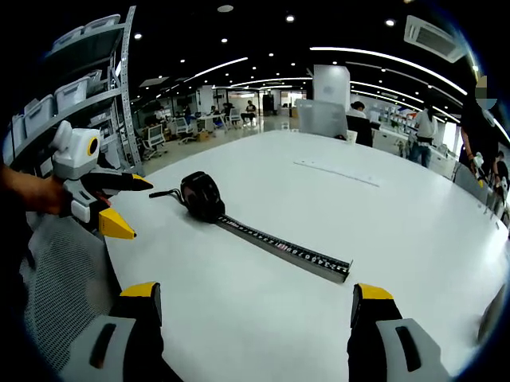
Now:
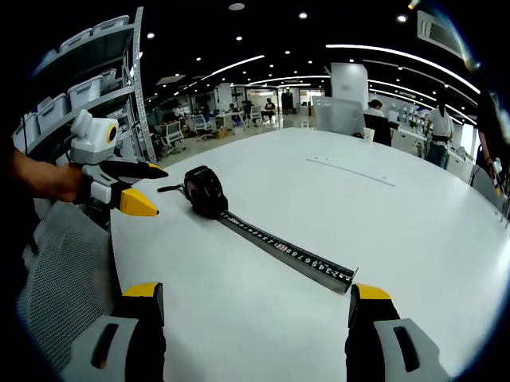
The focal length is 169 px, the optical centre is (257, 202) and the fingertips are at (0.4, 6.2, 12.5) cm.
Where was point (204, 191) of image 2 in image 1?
[203, 196]
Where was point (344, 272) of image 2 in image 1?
[341, 264]
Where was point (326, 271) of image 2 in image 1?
[325, 265]
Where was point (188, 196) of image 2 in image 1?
[182, 201]
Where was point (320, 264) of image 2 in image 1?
[319, 259]
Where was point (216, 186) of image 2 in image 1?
[214, 191]
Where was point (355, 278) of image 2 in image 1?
[351, 270]
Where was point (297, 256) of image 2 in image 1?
[297, 254]
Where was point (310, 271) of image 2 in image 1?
[310, 266]
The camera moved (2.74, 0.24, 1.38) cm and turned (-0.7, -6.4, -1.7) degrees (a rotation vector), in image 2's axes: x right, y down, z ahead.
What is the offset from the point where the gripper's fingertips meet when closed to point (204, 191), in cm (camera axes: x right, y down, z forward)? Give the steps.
Same point in image 1: (203, 196)
Lens distortion: small
With the camera's turn undone = (203, 196) rotated by (0.7, 6.4, 1.7) degrees = (223, 193)
Parallax in x = 223 − 204 = 19 px
Pixels from centre = 223 − 257 = -34 px
Depth = (focal length × move right − pixels from centre × move ahead) / parallax = (169 × 2.74 − (-34) × 1.38) / 19 = (463.06 − (-46.92)) / 19 = 509.98 / 19 = 26.8 cm
Right of the camera ≈ -8.7 cm
Down from the camera ≈ -1.9 cm
Offset = (right, down, depth) − fingertips = (-8.7, -1.9, 26.8) − (0.4, 6.2, 12.5) = (-9.1, -8.1, 14.3) cm
Would the fingertips close on that exact spot? no
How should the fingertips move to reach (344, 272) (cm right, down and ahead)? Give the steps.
Same point in image 1: (341, 264)
Lens distortion: large, but it has little effect on this depth
With the camera's turn undone = (341, 264) rotated by (0.7, 6.4, 1.7) degrees = (364, 268)
Parallax in x = 364 − 344 = 20 px
Pixels from centre = 364 − 257 = 107 px
Depth = (focal length × move right − pixels from centre × move ahead) / parallax = (169 × 2.74 − 107 × 1.38) / 20 = (463.06 − 147.66) / 20 = 315.4 / 20 = 15.8 cm
Right of the camera ≈ 9.7 cm
Down from the camera ≈ 7.8 cm
Offset = (right, down, depth) − fingertips = (9.7, 7.8, 15.8) − (0.4, 6.2, 12.5) = (9.3, 1.6, 3.3) cm
Would the fingertips close on that exact spot? no
